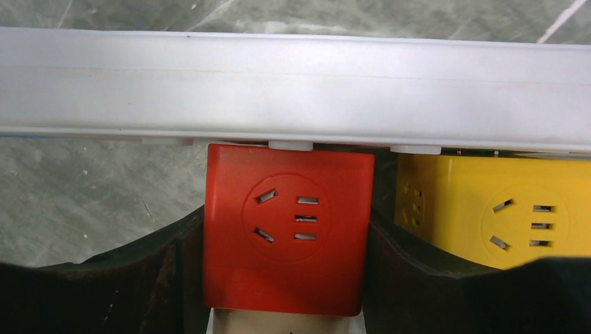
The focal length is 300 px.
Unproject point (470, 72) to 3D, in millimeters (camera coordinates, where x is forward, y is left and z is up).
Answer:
(82, -47, 26)

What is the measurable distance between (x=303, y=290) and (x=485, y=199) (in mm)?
70

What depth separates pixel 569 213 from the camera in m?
0.101

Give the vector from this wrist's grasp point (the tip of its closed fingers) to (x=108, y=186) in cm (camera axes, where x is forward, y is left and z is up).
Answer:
(4.6, 12.0, 0.5)

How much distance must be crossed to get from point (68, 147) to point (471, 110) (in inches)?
8.92

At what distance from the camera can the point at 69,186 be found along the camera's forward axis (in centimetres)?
19.8

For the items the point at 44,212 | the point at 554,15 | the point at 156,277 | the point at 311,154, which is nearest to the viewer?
the point at 156,277

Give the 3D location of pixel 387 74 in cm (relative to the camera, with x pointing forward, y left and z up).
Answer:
(8.3, -2.4, 2.5)

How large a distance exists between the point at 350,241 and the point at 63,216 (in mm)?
203

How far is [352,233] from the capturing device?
4.13 inches

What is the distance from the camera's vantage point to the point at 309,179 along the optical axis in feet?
0.342

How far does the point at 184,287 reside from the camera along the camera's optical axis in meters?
0.091

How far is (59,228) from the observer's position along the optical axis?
204mm

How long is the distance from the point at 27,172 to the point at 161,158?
9.7 cm

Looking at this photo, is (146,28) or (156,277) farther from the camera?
(146,28)

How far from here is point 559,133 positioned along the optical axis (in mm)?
82

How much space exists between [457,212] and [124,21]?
202 millimetres

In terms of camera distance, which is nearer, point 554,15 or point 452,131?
point 452,131

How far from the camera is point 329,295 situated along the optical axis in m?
0.105

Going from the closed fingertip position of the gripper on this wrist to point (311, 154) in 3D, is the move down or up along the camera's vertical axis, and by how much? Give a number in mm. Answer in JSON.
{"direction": "up", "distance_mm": 22}

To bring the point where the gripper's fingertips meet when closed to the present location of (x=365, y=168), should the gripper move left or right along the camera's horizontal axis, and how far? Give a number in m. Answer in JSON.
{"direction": "right", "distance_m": 0.028}

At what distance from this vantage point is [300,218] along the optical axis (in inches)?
4.16

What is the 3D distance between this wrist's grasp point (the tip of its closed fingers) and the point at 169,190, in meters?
0.089

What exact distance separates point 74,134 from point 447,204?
0.389ft

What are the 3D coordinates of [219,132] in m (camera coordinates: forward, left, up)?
(0.085, 0.023, 0.009)

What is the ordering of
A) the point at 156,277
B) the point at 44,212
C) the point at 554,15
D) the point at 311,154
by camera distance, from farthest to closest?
the point at 44,212 → the point at 554,15 → the point at 311,154 → the point at 156,277

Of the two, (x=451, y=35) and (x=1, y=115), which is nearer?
(x=1, y=115)
